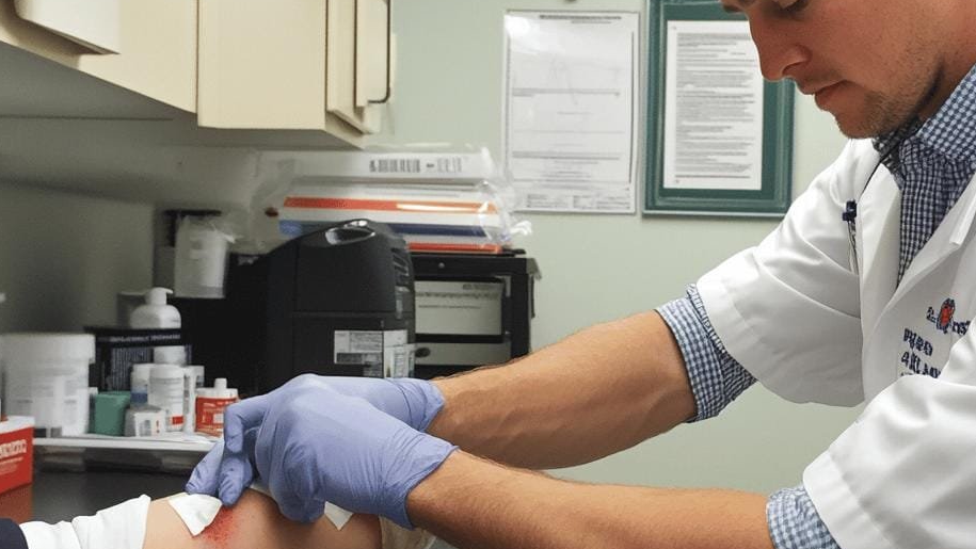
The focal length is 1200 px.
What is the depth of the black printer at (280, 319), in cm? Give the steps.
Opposite edges: (175, 304), (415, 304)
Actual size ≈ 36.8 cm
Size in pixels = 415 - 175 = 240 px
Distance = focal length × actual size / size in pixels = 1200 × 36.8 / 240 = 184.0 cm
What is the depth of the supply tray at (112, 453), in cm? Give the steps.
Opposite edges: (35, 453), (205, 453)
Actual size ≈ 22.3 cm
Size in pixels = 205 - 35 = 170 px
Distance = focal length × actual size / size in pixels = 1200 × 22.3 / 170 = 157.4 cm
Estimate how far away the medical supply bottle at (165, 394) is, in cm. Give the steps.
Opposite edges: (166, 365), (168, 432)
Actual size ≈ 9.2 cm
Size in pixels = √((168 - 166)² + (432 - 365)²) = 67 px
Distance = focal length × actual size / size in pixels = 1200 × 9.2 / 67 = 164.8 cm
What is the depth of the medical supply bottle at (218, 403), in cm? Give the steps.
Opposite edges: (217, 378), (217, 437)
Actual size ≈ 8.4 cm
Size in pixels = 437 - 378 = 59 px
Distance = focal length × actual size / size in pixels = 1200 × 8.4 / 59 = 170.8 cm
